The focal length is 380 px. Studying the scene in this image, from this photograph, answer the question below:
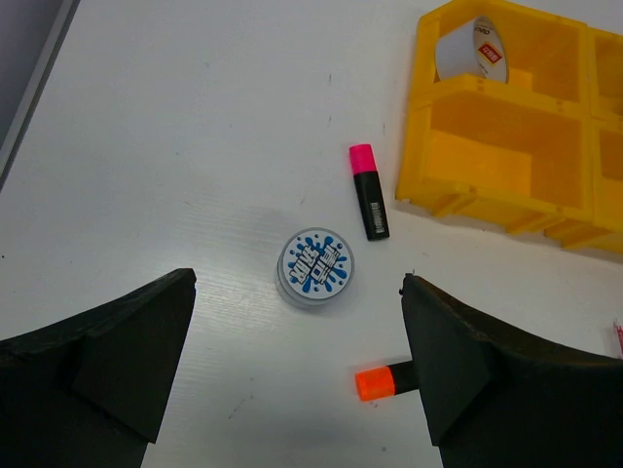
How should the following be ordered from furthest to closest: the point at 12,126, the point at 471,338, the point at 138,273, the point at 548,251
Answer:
the point at 548,251
the point at 12,126
the point at 138,273
the point at 471,338

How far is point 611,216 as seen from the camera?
45.5 centimetres

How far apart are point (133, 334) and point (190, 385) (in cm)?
27.6

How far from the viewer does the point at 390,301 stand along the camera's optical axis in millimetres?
392

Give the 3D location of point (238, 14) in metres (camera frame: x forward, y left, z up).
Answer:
(0.458, 0.088, 0.270)

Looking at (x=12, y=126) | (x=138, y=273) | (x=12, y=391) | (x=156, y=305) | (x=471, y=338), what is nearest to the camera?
(x=12, y=391)

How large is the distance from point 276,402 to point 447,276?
0.708 feet

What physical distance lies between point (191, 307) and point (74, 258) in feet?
0.91

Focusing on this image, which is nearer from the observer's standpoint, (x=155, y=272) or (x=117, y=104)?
(x=155, y=272)

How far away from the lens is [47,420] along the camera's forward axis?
2.69 inches

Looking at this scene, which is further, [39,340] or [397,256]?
[397,256]

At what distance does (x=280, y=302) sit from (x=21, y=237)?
0.25 metres

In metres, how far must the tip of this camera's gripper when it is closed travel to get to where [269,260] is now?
0.24

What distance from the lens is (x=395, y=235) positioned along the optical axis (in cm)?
41.1

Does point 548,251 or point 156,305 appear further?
point 548,251

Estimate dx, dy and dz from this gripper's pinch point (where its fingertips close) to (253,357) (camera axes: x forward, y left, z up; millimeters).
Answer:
(210, 49, -96)

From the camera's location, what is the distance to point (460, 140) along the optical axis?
1.481 feet

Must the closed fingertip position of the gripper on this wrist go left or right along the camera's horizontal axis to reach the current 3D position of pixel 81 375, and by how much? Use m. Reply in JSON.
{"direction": "left", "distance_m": 0.041}

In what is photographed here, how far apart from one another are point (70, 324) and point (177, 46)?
1.414 ft

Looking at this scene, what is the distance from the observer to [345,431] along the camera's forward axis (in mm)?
354

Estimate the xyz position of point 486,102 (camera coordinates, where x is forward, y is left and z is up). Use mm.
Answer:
(391, -180, 138)

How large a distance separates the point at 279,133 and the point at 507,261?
0.952 ft

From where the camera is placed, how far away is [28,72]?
0.42 m

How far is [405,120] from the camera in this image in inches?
17.75

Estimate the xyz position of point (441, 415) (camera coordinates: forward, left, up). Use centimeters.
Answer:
(10.3, -3.5, -4.8)

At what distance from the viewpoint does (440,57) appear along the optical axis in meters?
0.42

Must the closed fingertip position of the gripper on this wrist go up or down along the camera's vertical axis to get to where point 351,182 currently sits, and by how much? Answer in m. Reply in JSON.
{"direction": "up", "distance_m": 0.077}
